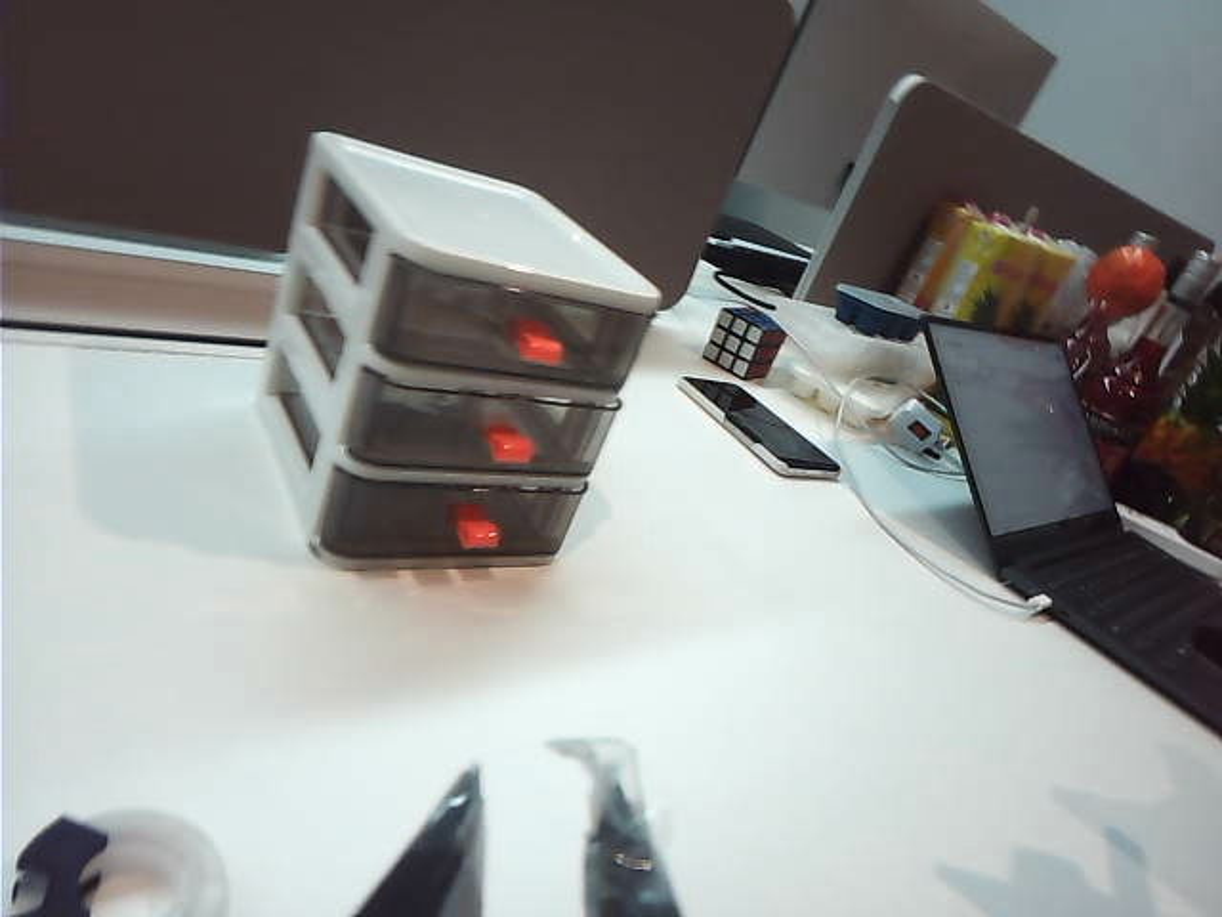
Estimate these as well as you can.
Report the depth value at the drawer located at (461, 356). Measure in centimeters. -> 38.3 cm
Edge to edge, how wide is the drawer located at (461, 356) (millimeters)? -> 39 mm
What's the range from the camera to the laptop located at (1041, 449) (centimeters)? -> 80.5 cm
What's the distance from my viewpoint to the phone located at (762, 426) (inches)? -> 30.9 in
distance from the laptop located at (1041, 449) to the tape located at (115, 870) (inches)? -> 30.7 in
